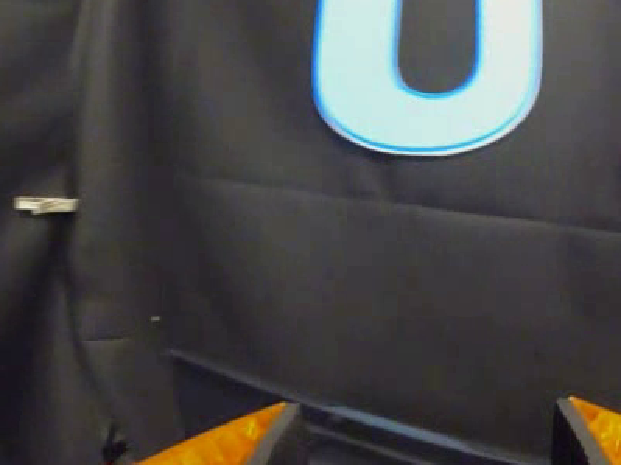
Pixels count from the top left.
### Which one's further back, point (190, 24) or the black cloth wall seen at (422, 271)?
Point (190, 24) lies farther out.

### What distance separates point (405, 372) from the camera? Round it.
The camera is 62cm from point (405, 372).

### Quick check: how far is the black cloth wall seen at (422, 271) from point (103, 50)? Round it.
About 68cm apart.

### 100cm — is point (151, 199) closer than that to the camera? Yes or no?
yes

